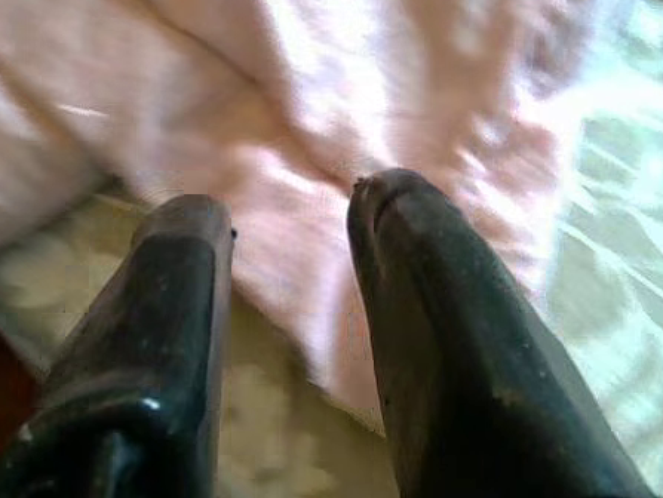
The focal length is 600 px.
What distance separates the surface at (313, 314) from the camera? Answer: 7.3 in
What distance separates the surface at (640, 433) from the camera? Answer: 7.9 in
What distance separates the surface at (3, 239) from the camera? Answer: 8.4 in
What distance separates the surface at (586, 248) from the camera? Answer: 8.8 in
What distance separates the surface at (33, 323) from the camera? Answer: 9.5 in
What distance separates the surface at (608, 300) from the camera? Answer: 8.5 in
